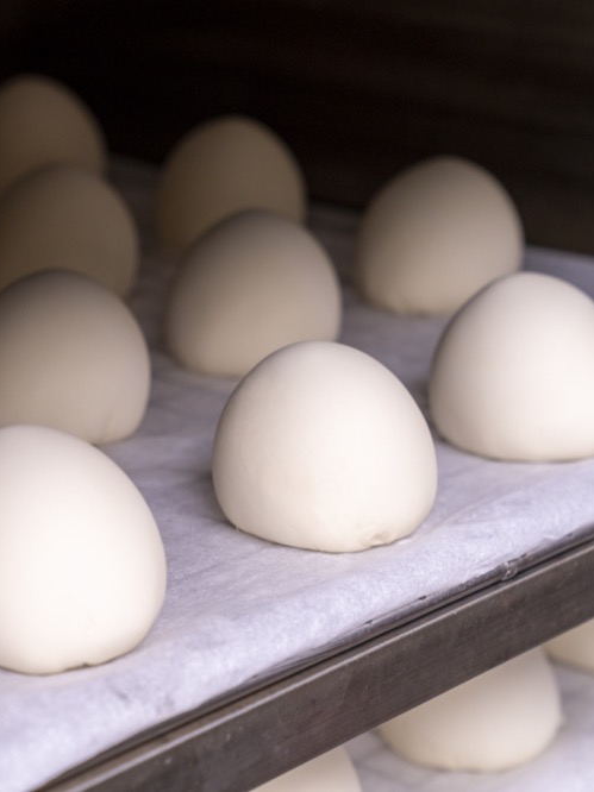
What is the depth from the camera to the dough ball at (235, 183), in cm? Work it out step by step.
Opposite edges: (156, 195), (306, 194)
Physical size across the view: about 5.7 cm
Size in the image = sqrt((306 - 156)^2 + (195 - 194)^2) = 150 px
Focal length: about 3210 px
Distance from the camera = focal length * physical size / size in the image = 3210 * 5.7 / 150 = 122.0 cm
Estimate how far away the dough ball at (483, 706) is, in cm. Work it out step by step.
Opposite edges: (392, 750), (553, 670)
Physical size across the view: about 5.7 cm
Size in the image = sqrt((553 - 392)^2 + (750 - 670)^2) = 180 px
Distance from the camera = focal length * physical size / size in the image = 3210 * 5.7 / 180 = 101.7 cm
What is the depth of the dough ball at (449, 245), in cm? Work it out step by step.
Opposite edges: (355, 245), (524, 245)
Physical size across the view: about 6.0 cm
Size in the image = 524 - 355 = 169 px
Distance from the camera = focal length * physical size / size in the image = 3210 * 6.0 / 169 = 114.0 cm
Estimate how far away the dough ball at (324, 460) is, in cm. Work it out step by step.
Opposite edges: (212, 446), (435, 446)
Physical size across the view: about 6.4 cm
Size in the image = 435 - 212 = 223 px
Distance from the camera = focal length * physical size / size in the image = 3210 * 6.4 / 223 = 92.1 cm
